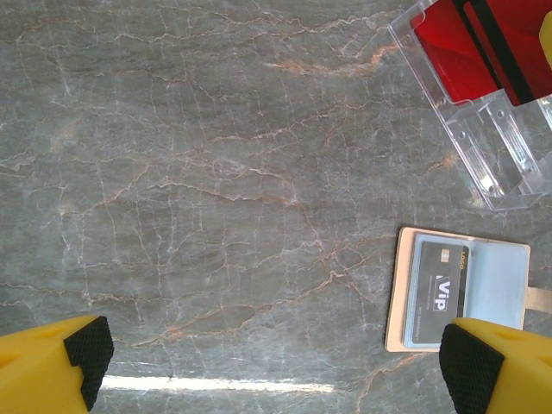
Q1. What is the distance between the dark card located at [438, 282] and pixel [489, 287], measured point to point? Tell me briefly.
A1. About 2.3 inches, straight-line.

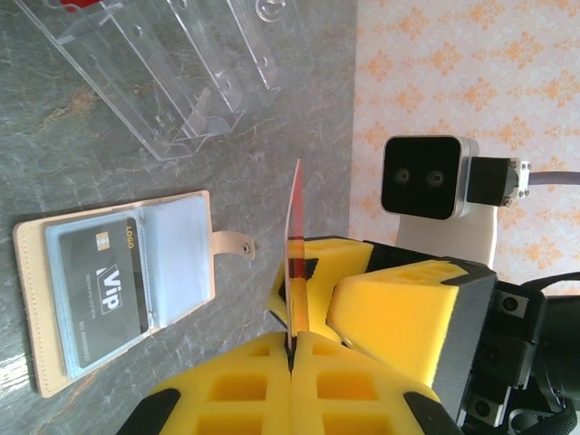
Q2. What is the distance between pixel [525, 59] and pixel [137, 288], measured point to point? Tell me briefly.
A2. About 27.6 inches, straight-line.

